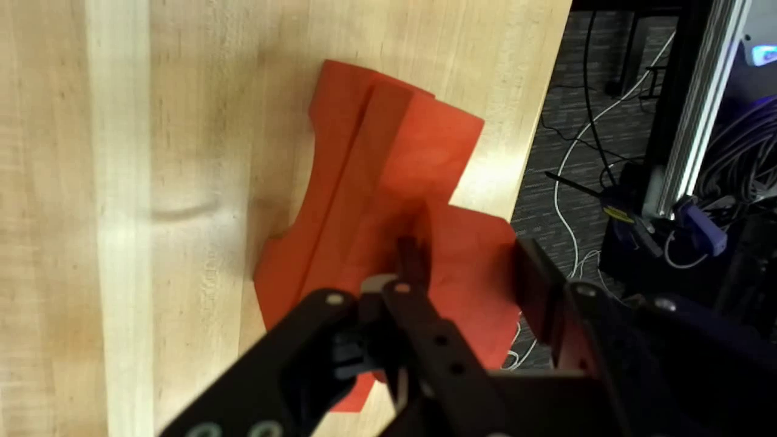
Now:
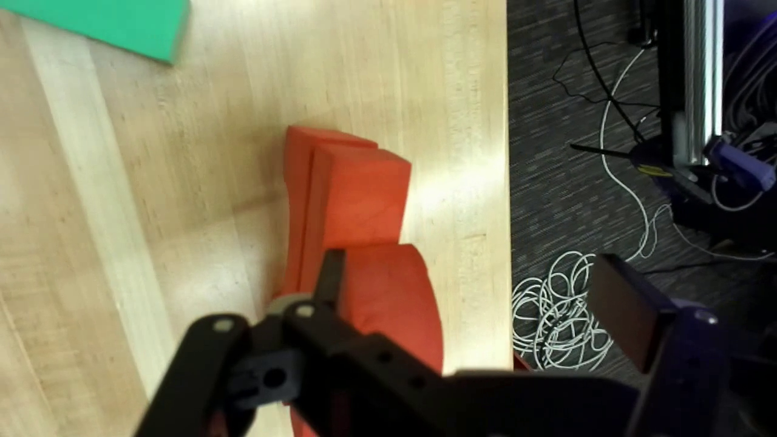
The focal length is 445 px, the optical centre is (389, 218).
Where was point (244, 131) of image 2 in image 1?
[288, 57]
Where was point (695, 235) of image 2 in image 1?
[614, 284]
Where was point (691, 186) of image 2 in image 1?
[646, 236]
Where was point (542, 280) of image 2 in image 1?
hidden
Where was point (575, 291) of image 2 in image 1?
hidden
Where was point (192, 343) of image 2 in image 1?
on the gripper
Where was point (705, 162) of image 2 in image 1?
[671, 217]
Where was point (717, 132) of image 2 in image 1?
[689, 193]
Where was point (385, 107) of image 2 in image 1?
[432, 76]
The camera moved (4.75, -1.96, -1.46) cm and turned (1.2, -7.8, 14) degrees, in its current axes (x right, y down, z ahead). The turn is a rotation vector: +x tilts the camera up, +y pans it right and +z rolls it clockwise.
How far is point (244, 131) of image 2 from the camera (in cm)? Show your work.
In image 1: (288, 57)
Lens distortion: small
With the camera's turn undone = (288, 57) rotated by (-1.2, 7.8, -14) degrees = (317, 92)
Parallax in x = 317 − 244 = 73 px
Pixels from centre = 317 − 389 = -72 px
Depth = (focal length × move right − pixels from centre × move ahead) / parallax = (445 × 4.75 − (-72) × (-1.46)) / 73 = (2113.75 − 105.12) / 73 = 2008.63 / 73 = 27.5 cm
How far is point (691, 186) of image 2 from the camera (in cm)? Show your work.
In image 1: (646, 236)
Lens distortion: small
With the camera's turn undone = (646, 236) rotated by (-1.2, 7.8, -14) degrees = (731, 171)
Parallax in x = 731 − 691 = 40 px
Pixels from centre = 731 − 389 = 342 px
Depth = (focal length × move right − pixels from centre × move ahead) / parallax = (445 × 4.75 − 342 × (-1.46)) / 40 = (2113.75 − (-499.32)) / 40 = 2613.07 / 40 = 65.3 cm
